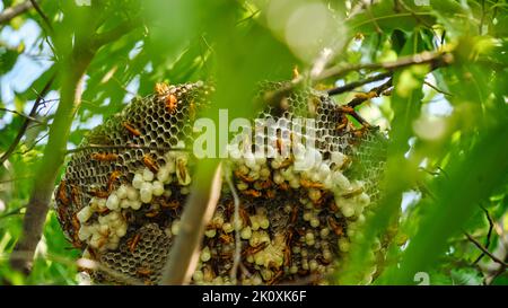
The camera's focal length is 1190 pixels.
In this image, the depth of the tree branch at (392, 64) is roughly 92.0 cm.
